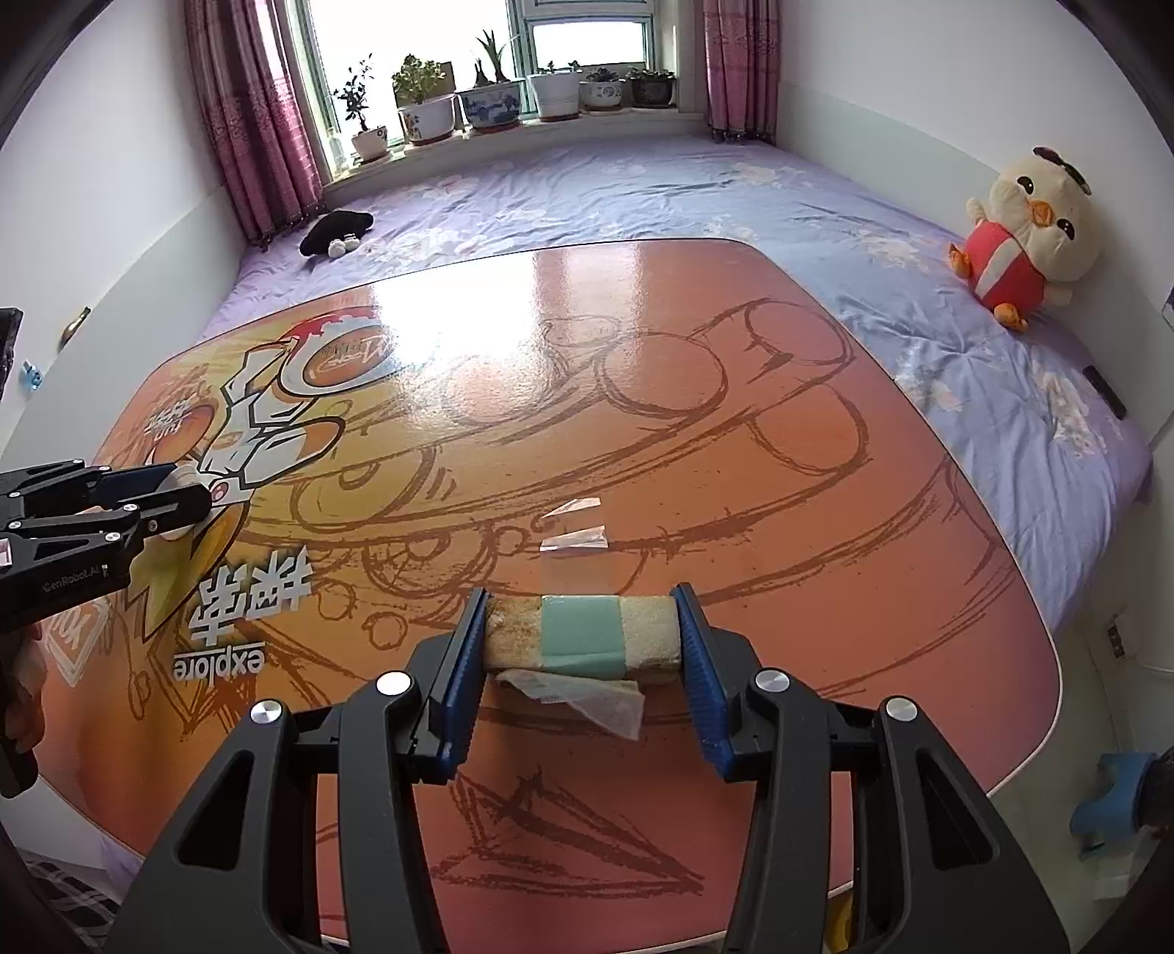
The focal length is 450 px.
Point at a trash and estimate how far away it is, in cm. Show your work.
Pixel: (593, 538)
Opposite edges: (543, 540), (605, 537)
Span in the image = √((605 - 543)² + (540 - 537)²) = 62 px
Physical span ≈ 2.0 cm
Depth = focal length · physical span / span in the image = 450 · 2.0 / 62 = 14.5 cm
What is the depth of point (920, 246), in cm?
84.0
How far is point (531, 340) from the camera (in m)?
0.22
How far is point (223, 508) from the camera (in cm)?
16.0
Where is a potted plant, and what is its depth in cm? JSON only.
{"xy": [425, 117], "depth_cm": 111.9}
